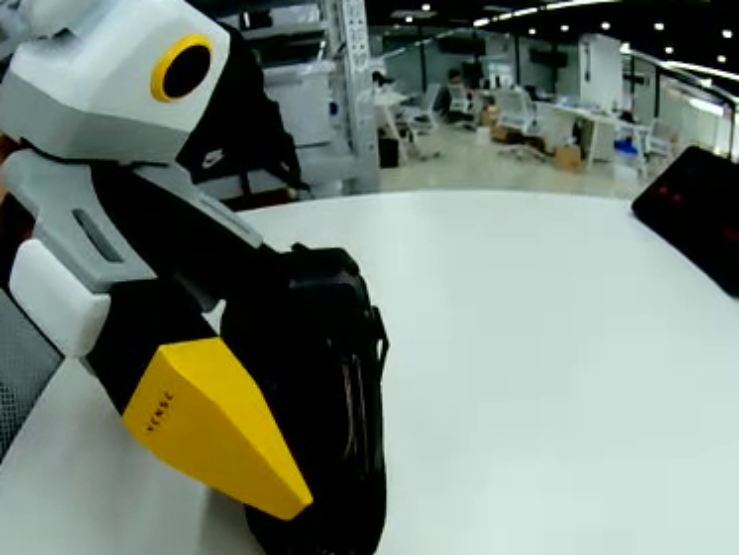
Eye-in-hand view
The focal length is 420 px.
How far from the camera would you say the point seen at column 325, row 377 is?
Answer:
around 4.2 in
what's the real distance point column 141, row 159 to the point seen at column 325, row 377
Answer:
around 4.2 in
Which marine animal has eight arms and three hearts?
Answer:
An octopus
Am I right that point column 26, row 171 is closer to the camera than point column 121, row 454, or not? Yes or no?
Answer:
yes
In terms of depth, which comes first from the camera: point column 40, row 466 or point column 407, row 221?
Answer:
point column 40, row 466
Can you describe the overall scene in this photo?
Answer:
A robotic gripper reaches over a white table, with a dark, glossy object beside its jaws. Behind the table is an open office with desks, chairs and people's workspaces under a dark ceiling dotted with lights.
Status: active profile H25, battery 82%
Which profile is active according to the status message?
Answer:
H25
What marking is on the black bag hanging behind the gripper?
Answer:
A white swoosh logo
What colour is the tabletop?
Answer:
White
